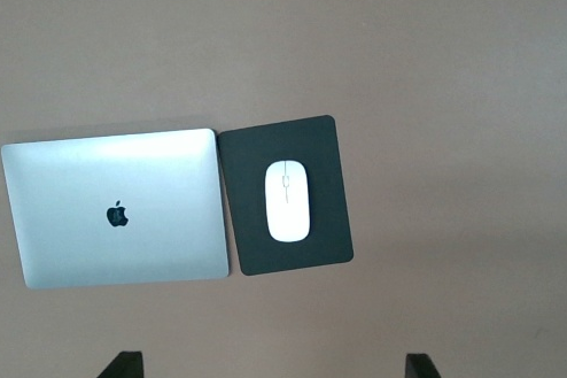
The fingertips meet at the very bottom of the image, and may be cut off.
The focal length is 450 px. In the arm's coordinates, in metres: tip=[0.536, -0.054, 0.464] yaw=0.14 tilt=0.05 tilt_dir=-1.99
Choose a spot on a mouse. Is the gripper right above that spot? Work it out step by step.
Mouse: at (288, 201)
Spot straight below the gripper: (303, 211)
Offset right in the picture ≈ -0.019 m
Offset up in the picture ≈ 0.014 m
Picture right, in the arm's axes = (cos(yaw), sin(yaw)) = (cos(0.14), sin(0.14)) = (0.990, 0.140)
Picture up, in the arm's axes = (-sin(yaw), cos(yaw)) = (-0.140, 0.990)
Move = offset right * picture right + offset up * picture up = -0.019 * (0.990, 0.140) + 0.014 * (-0.140, 0.990) = (-0.021, 0.011) m
New position = tip + move = (0.536, -0.054) + (-0.021, 0.011) = (0.515, -0.043) m
Distance to move = sqrt((-0.021)^2 + 0.011^2) = 0.024 m
Lined up (within 0.02 m)? 0.024 >= 0.02, so no
